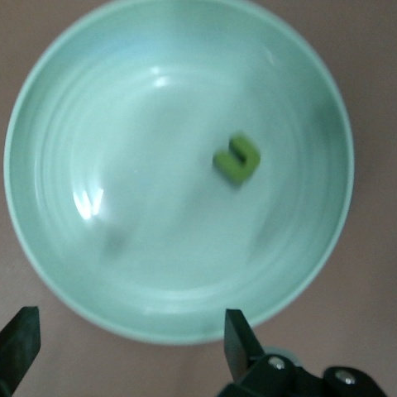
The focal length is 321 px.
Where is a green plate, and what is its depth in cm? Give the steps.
Pixel: (96, 124)
Edges: (3, 172), (353, 172)
Apparent size = 353 - 3 = 350 px
Actual size ≈ 19.7 cm
Distance = focal length * actual size / apparent size = 321 * 19.7 / 350 = 18.1 cm
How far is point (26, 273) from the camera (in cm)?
21.3
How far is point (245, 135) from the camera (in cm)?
19.8
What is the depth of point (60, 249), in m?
0.193
